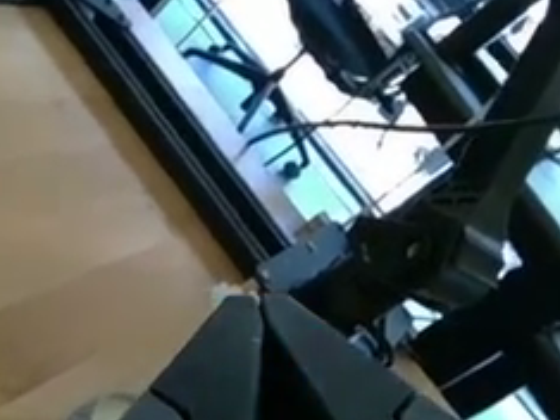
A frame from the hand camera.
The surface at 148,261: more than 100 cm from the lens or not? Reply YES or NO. NO
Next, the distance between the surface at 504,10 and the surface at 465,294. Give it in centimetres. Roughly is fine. 60 cm
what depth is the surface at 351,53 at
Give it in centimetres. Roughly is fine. 287 cm
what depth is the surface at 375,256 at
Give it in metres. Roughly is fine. 0.60 m
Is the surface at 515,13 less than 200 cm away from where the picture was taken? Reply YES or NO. YES
